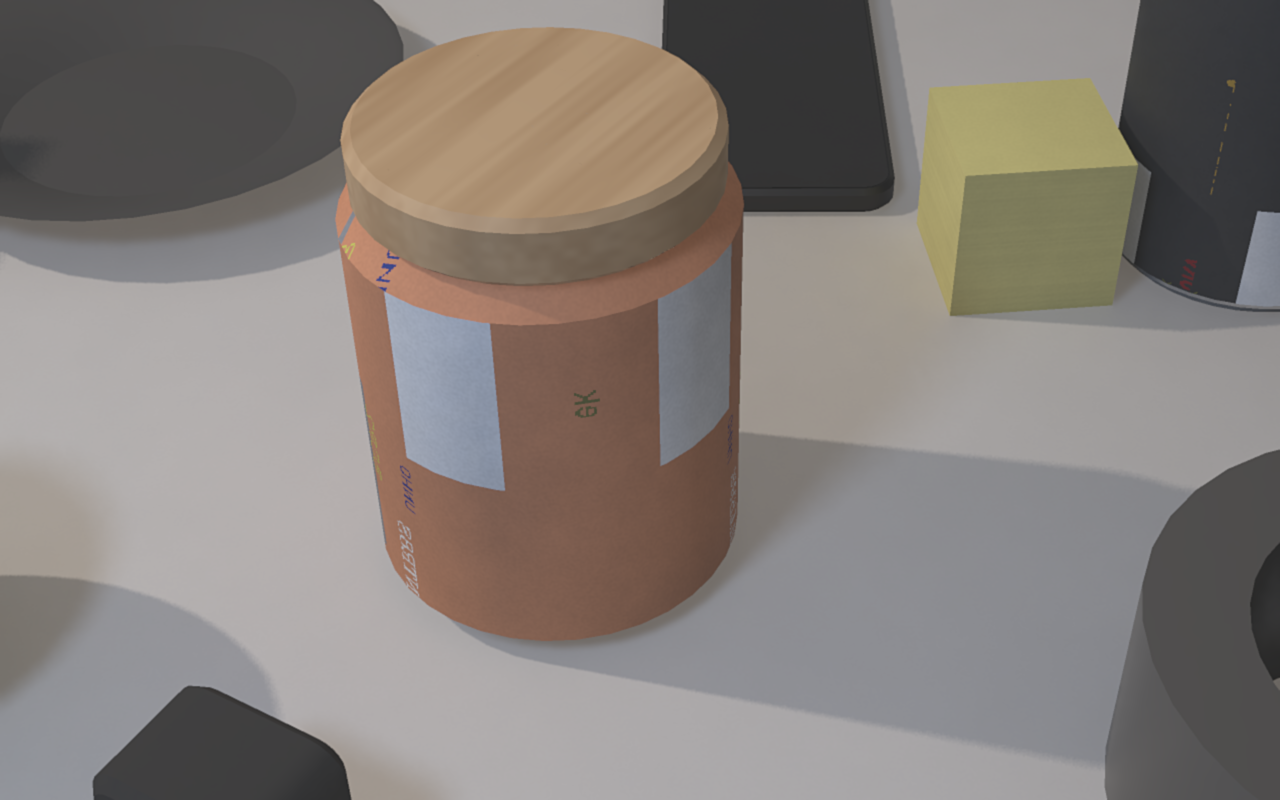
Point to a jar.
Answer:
[547,326]

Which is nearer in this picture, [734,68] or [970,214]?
[970,214]

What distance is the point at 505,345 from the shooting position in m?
0.335

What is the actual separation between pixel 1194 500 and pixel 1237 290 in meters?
0.136

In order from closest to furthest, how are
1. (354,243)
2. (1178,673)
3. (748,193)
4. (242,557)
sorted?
1. (1178,673)
2. (354,243)
3. (242,557)
4. (748,193)

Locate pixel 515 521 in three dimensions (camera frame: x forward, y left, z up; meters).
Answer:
(0.364, 0.025, -0.024)

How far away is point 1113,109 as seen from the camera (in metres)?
0.561

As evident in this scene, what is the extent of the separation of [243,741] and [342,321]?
0.596ft

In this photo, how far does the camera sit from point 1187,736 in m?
0.312

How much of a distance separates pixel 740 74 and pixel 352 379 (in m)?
0.175

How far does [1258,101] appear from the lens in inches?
17.23

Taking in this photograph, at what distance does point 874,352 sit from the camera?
1.540 ft

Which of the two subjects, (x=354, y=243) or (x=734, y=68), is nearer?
(x=354, y=243)

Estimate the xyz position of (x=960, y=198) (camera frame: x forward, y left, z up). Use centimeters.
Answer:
(45.9, -8.2, 5.1)

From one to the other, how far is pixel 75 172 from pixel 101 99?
1.68 inches

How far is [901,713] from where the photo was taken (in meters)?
0.376

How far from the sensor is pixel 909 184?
53.0cm

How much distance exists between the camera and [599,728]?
1.229ft
